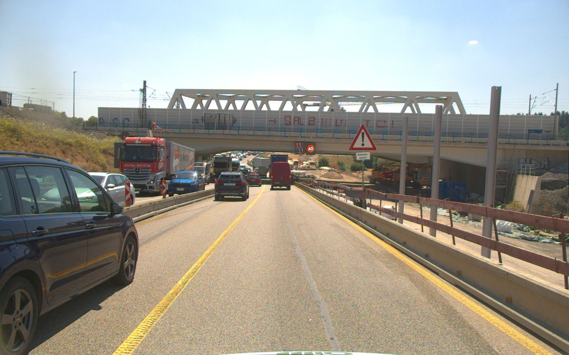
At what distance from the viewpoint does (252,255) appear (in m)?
9.10

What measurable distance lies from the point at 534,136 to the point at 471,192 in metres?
16.1

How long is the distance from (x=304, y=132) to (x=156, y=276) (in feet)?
211

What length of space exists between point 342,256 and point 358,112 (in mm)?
72231

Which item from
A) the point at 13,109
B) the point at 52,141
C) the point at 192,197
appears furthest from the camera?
the point at 13,109

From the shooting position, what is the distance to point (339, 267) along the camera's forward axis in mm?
8008

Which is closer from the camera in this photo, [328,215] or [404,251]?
[404,251]

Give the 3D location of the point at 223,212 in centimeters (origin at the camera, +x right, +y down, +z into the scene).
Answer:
(-265, 146, 1915)

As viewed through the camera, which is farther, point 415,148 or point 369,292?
point 415,148

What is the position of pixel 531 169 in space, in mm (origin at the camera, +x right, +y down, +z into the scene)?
(32109, -652, 63340)

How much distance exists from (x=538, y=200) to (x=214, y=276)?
52.0 m

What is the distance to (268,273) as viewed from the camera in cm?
742

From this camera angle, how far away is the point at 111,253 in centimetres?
591

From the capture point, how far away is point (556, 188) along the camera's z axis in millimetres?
55000

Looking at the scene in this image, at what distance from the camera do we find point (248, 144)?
235ft

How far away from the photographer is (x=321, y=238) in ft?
38.2

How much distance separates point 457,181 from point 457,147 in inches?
179

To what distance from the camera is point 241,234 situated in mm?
12490

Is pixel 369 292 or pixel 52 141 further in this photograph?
pixel 52 141

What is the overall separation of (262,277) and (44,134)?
136ft

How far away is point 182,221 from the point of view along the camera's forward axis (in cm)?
1534

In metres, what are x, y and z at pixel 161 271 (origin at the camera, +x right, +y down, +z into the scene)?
(-2.02, 1.46, 7.55)

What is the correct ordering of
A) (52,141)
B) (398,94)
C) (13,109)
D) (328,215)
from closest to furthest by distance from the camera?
1. (328,215)
2. (52,141)
3. (13,109)
4. (398,94)
